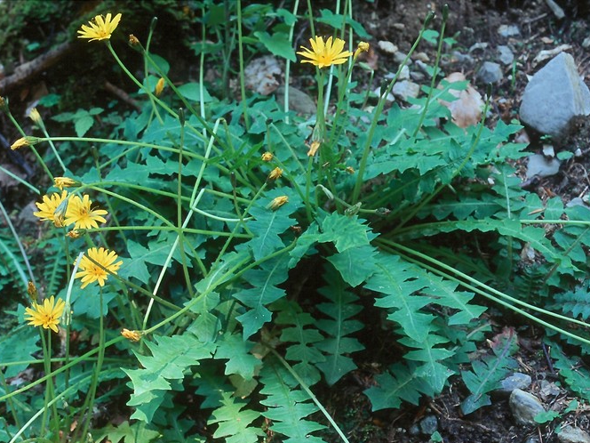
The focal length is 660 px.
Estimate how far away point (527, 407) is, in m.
2.273
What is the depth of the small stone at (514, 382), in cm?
236.3
